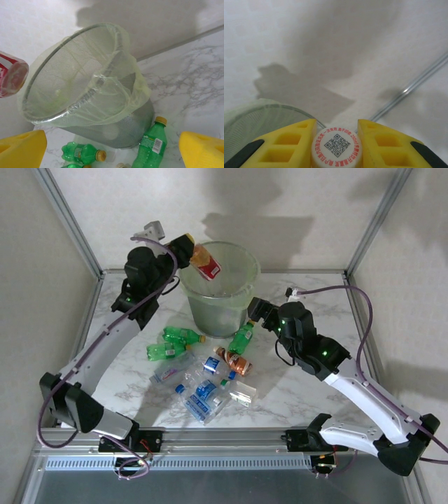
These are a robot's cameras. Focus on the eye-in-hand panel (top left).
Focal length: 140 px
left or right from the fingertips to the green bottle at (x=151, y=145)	right
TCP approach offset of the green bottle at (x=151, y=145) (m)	0.170
